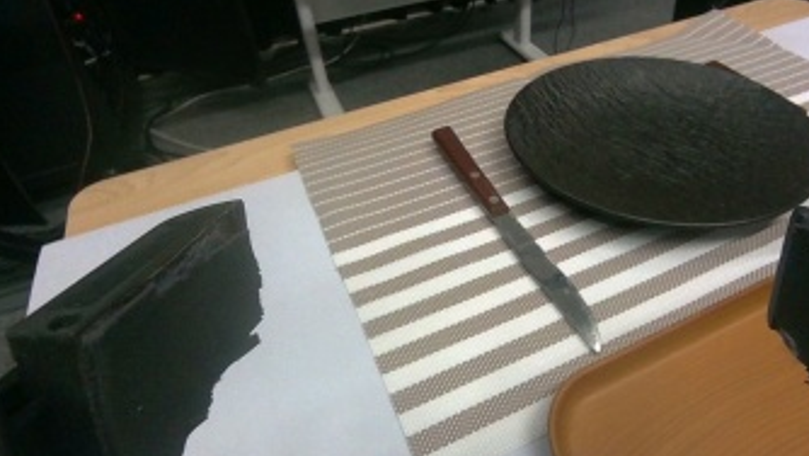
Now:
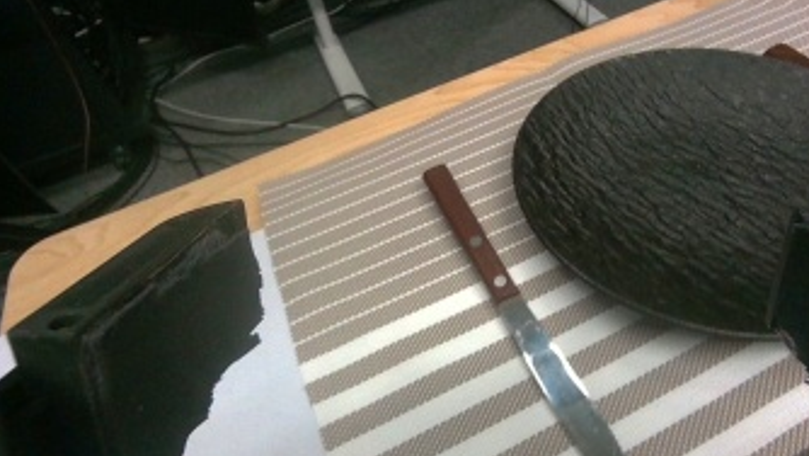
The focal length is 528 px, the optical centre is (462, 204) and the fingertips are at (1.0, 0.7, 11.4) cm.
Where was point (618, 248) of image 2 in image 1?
[587, 180]
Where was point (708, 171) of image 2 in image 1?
[655, 137]
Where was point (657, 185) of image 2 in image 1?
[616, 145]
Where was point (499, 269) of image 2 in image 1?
[493, 193]
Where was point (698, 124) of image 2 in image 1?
[648, 109]
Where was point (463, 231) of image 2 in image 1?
[465, 168]
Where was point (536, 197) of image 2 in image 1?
[523, 146]
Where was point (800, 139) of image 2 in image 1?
[724, 119]
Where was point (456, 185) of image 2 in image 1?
[459, 140]
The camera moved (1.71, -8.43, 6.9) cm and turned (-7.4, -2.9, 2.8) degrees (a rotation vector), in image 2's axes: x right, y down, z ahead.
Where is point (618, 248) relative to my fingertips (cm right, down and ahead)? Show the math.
Same point in image 1: (587, 180)
Lens distortion: small
Without the rotation = (587, 180) rotated by (7.4, 2.9, -2.8) degrees = (615, 103)
Disparity in y = 103 - 248 = -145 px
Pixels from centre = 103 - 204 = -101 px
Depth = (focal length × move down - pixels from centre × move ahead) / disparity = (528 × (-8.43) - (-101) × 6.9) / (-145) = (-4451.04 - (-696.9)) / (-145) = -3754.14 / (-145) = 25.9 cm
Right of the camera = (x - centre x) × depth / focal length = (618 - 462) × 25.9 / 528 = 7.7 cm
Down from the camera = (y - centre y) × depth / focal length = (248 - 204) × 25.9 / 528 = 2.2 cm
Offset = (right, down, depth) - fingertips = (7.7, 2.2, 25.9) - (1.0, 0.7, 11.4) = (6.7, 1.5, 14.5) cm
Would closing now pinch that exact spot? no
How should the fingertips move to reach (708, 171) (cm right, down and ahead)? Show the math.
Same point in image 1: (655, 137)
Lens distortion: small
Without the rotation = (655, 137) rotated by (7.4, 2.9, -2.8) degrees = (686, 53)
Disparity in y = 53 - 171 = -118 px
Pixels from centre = 53 - 204 = -151 px
Depth = (focal length × move down - pixels from centre × move ahead) / disparity = (528 × (-8.43) - (-151) × 6.9) / (-118) = (-4451.04 - (-1041.9)) / (-118) = -3409.14 / (-118) = 28.9 cm
Right of the camera = (x - centre x) × depth / focal length = (708 - 462) × 28.9 / 528 = 13.5 cm
Down from the camera = (y - centre y) × depth / focal length = (171 - 204) × 28.9 / 528 = -1.8 cm
Offset = (right, down, depth) - fingertips = (13.5, -1.8, 28.9) - (1.0, 0.7, 11.4) = (12.5, -2.5, 17.5) cm
Would closing now pinch that exact spot? no
